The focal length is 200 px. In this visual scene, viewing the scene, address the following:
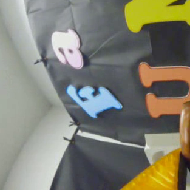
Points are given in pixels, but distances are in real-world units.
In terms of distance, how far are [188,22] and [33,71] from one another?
1.940 meters

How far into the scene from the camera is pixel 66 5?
91.1 centimetres

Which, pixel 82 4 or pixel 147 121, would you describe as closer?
pixel 82 4

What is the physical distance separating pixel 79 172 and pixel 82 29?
1076 millimetres

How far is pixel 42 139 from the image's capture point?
203.9 cm

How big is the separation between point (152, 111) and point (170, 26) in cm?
44.5

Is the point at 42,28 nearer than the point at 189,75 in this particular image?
No

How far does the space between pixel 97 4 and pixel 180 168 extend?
2.763 feet

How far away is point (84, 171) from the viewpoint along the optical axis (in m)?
1.317

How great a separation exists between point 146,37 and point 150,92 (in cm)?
27.1

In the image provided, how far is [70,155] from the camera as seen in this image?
1337 mm

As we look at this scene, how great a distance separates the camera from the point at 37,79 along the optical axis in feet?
7.393

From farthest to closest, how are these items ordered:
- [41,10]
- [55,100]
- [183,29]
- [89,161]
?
1. [55,100]
2. [89,161]
3. [41,10]
4. [183,29]

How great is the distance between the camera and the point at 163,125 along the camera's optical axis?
903 millimetres

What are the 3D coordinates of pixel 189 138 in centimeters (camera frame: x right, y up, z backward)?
(5.4, -3.2, -10.6)

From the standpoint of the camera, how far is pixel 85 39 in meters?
0.930

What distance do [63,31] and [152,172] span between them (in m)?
1.015

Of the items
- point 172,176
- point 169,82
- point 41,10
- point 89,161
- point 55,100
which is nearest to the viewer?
point 172,176

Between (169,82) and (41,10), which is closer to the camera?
(169,82)

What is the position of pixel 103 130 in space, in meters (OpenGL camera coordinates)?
(0.043, -0.267, -1.308)

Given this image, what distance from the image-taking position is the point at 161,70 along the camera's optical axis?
0.762 meters

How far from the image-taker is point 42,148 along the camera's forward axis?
1.938m

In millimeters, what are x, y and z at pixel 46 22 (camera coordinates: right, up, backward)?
(-330, 441, -1076)
